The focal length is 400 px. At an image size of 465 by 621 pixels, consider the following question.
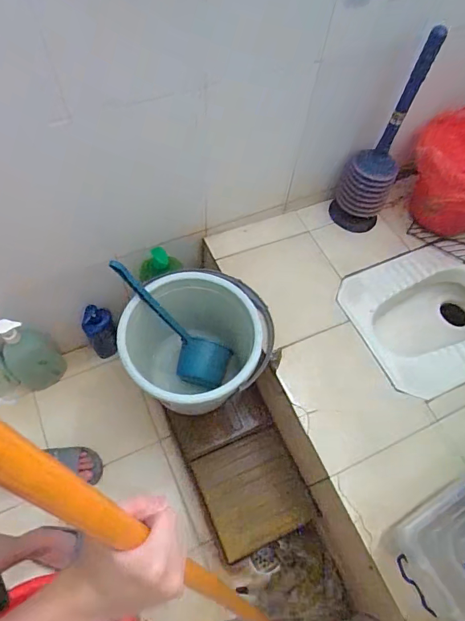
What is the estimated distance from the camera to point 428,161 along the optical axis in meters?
1.065

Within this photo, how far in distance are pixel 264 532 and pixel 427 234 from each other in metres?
0.917

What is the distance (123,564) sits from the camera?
30.3 cm

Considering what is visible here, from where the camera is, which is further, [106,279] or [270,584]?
[106,279]

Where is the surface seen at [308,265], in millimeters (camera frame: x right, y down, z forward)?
(207, -124, 1097)

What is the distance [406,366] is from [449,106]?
67.6 cm

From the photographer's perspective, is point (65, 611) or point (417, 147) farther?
point (417, 147)

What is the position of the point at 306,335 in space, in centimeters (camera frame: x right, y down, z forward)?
(18.5, 6.2, 100.3)

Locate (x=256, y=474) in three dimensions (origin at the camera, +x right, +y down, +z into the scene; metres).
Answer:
(0.061, 0.424, 1.037)

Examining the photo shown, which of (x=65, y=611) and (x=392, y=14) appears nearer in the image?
(x=65, y=611)

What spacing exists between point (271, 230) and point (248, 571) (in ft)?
2.986

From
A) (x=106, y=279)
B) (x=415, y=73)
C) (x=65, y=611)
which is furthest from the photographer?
(x=106, y=279)

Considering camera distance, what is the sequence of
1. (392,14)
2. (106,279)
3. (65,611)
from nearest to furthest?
(65,611)
(392,14)
(106,279)

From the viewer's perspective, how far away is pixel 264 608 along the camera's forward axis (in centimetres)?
99.8

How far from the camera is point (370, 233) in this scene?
1168 mm

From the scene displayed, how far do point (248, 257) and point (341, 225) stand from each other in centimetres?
30.7

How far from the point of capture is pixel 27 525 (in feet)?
3.402

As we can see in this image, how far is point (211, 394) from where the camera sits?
0.830 m

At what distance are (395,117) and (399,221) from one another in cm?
33.8

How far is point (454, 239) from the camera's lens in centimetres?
116.0

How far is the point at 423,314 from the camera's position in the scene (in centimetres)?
111.2

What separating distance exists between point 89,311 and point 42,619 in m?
0.824

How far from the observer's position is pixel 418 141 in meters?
1.039
